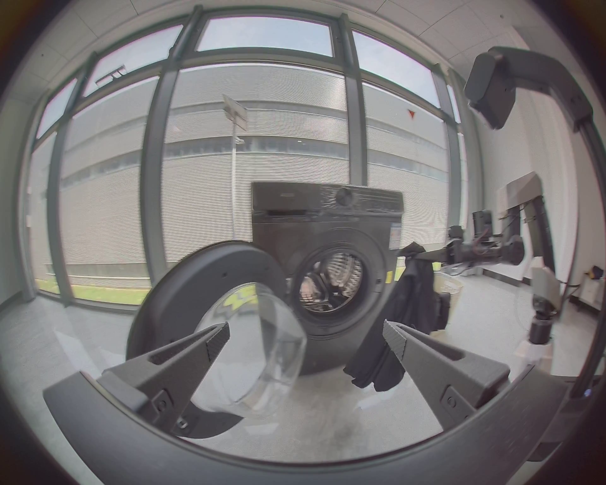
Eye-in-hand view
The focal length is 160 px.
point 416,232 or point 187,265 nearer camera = Point 187,265.
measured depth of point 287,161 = 106.5 centimetres.
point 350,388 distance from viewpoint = 56.8 centimetres.
